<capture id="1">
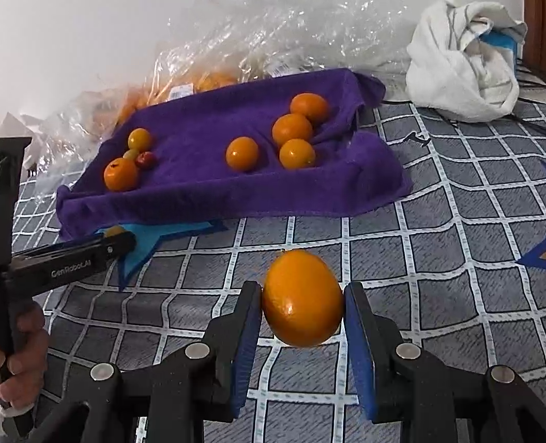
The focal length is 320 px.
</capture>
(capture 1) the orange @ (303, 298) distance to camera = 106 millimetres.
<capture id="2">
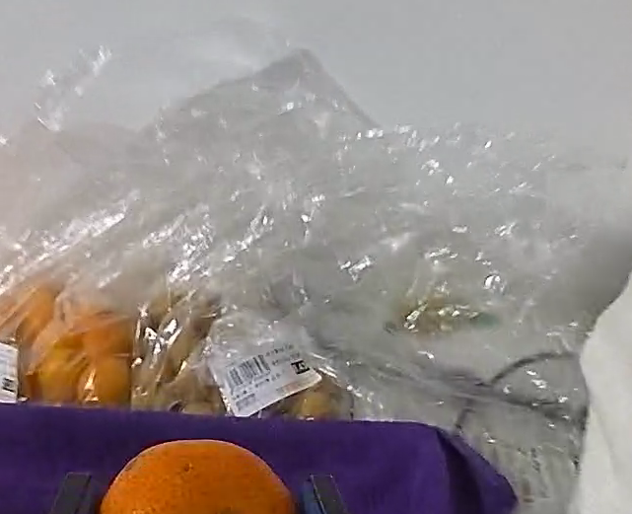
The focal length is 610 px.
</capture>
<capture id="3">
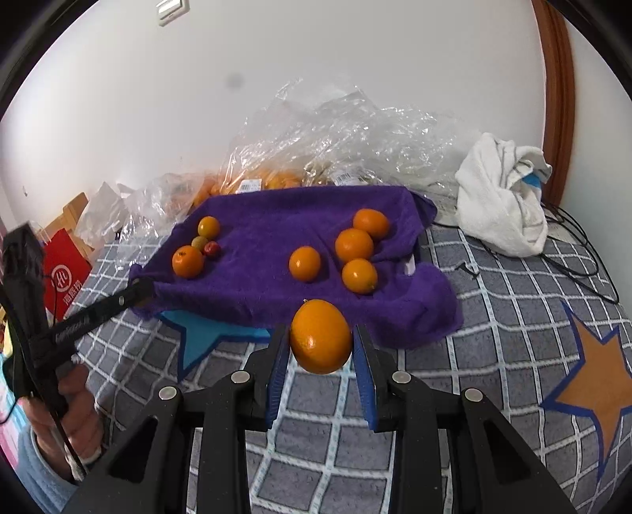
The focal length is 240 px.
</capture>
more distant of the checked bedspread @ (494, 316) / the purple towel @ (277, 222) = The purple towel.
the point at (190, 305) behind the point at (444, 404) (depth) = 159 millimetres.
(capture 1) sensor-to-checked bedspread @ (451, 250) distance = 186 millimetres.
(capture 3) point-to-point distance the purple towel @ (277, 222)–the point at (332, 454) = 296 millimetres.
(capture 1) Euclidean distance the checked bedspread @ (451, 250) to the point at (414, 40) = 293 millimetres.
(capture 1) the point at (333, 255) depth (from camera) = 218 millimetres.
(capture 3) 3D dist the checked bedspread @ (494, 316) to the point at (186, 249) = 337 millimetres.
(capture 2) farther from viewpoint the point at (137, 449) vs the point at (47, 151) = The point at (47, 151).
